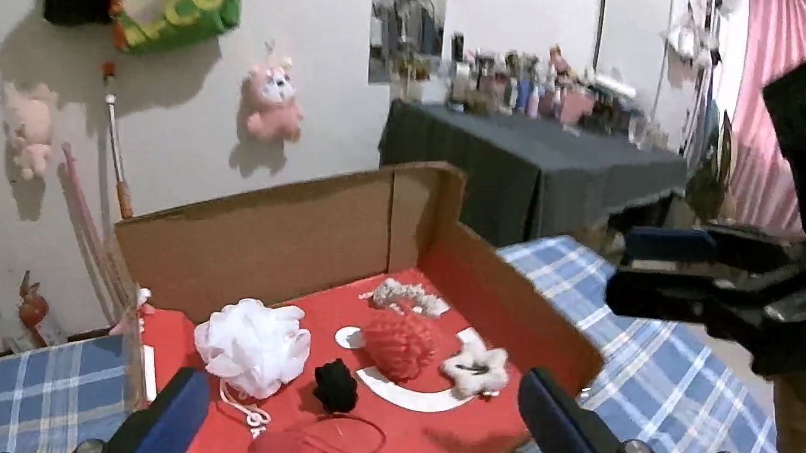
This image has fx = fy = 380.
For someone standing behind the camera and facing the same way, is the white star plush to their left or right of the black fuzzy tuft?
Answer:
right
Explaining to a person looking back at the camera: is the black fuzzy tuft on their left or right relative to the white star plush?
Answer:
right
